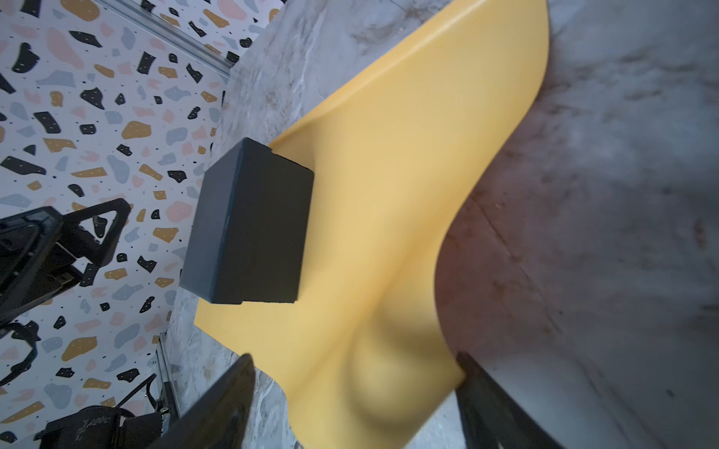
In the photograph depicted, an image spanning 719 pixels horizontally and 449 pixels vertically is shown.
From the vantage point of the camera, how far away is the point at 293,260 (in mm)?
234

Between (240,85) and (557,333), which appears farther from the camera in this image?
(240,85)

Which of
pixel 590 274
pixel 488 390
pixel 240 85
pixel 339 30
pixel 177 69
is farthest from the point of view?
pixel 177 69

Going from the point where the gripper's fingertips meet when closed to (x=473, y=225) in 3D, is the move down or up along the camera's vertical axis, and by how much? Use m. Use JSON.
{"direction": "up", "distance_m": 0.049}

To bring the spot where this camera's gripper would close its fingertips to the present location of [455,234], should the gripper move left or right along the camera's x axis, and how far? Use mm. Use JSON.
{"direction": "right", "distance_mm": 56}

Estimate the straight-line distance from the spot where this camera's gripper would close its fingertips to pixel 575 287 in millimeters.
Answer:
93

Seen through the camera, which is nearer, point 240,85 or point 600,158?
point 600,158

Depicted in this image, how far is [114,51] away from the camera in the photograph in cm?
59.6

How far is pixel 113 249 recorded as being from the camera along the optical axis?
291 millimetres

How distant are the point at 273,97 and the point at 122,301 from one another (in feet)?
2.08

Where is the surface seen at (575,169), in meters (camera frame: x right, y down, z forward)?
(0.096, -0.022, 0.109)

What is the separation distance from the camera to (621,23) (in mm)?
108

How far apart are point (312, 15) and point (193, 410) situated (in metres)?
0.44

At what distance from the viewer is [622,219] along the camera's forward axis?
9.6cm

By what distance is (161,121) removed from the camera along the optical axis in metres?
0.67

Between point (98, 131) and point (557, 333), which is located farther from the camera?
point (98, 131)

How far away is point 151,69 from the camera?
0.64 metres

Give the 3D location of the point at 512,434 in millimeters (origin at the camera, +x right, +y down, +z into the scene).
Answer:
(39, 49, 62)

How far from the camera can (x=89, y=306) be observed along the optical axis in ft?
1.96

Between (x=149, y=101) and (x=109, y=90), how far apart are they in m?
0.07

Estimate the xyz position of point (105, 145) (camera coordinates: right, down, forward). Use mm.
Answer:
(-594, -172, 601)

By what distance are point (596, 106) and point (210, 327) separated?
1.614 feet

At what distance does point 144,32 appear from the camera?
62.7 cm

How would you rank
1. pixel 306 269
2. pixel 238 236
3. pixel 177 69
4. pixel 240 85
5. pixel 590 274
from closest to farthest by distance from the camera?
pixel 590 274
pixel 238 236
pixel 306 269
pixel 240 85
pixel 177 69

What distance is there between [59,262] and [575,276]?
1.404 ft

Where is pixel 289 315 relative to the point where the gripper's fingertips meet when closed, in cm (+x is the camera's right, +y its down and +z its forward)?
(-6.3, 3.3, 14.9)

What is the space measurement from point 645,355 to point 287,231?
0.22m
